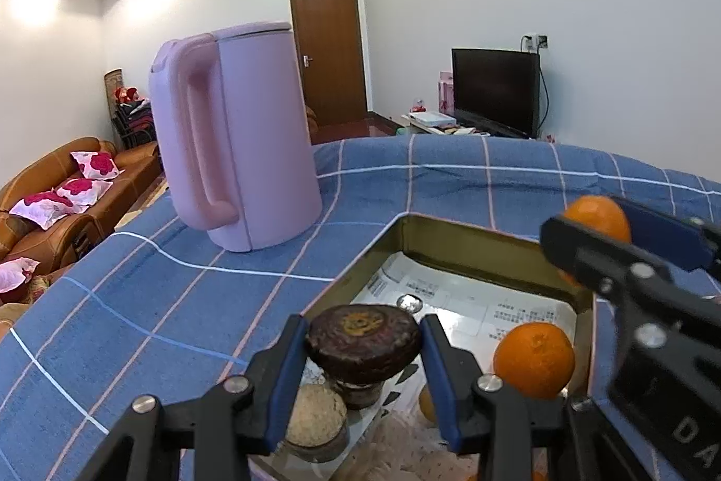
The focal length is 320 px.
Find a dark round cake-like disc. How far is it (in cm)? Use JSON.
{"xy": [359, 343], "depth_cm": 10.3}
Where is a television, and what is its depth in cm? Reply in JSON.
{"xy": [495, 83], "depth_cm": 151.2}
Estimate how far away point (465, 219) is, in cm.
31.8
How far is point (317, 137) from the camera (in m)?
3.387
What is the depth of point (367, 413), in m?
0.156
